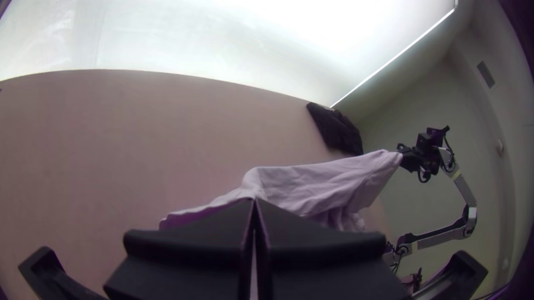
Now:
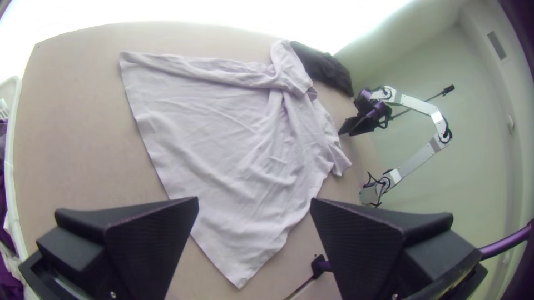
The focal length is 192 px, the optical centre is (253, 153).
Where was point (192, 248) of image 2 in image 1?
out of view
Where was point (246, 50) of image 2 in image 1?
[271, 121]
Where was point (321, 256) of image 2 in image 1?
out of view
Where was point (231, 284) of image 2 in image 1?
out of view
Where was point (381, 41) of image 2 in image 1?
[378, 87]
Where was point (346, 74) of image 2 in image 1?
[358, 134]
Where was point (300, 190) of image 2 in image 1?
hidden
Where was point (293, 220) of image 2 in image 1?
out of view
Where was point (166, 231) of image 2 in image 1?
on the gripper
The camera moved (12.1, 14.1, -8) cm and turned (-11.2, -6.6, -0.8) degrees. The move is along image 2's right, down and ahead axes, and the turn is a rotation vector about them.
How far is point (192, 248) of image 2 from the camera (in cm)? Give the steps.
Match in image 1: out of view, so can't triangulate
Depth by eye ≈ 28.2 cm
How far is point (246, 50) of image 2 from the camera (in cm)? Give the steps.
Match in image 1: (271, 121)
Lens distortion: too large to triangulate
Depth by eye ≈ 51.7 cm
